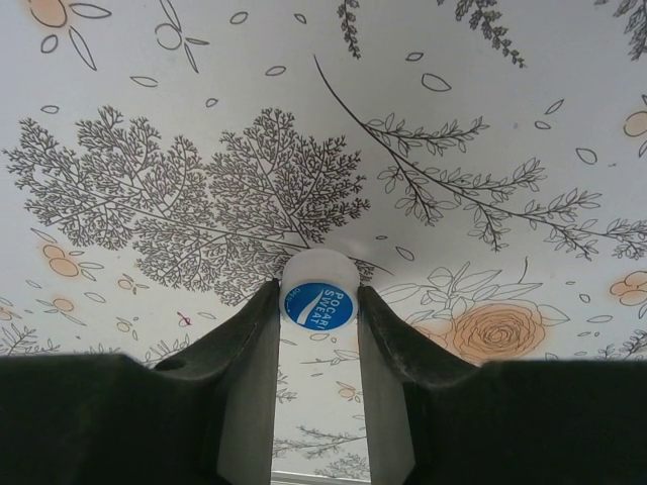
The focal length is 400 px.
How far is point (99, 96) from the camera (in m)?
0.116
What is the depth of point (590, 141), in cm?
11.4
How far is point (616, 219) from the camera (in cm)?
12.9
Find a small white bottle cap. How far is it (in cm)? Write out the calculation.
Location: (319, 283)
Endpoints: (316, 331), (322, 249)
Apparent size = sqrt((322 - 316)^2 + (331 - 249)^2) = 82 px
Actual size: about 3.0 cm
Distance = focal length * actual size / apparent size = 400 * 3.0 / 82 = 14.6 cm
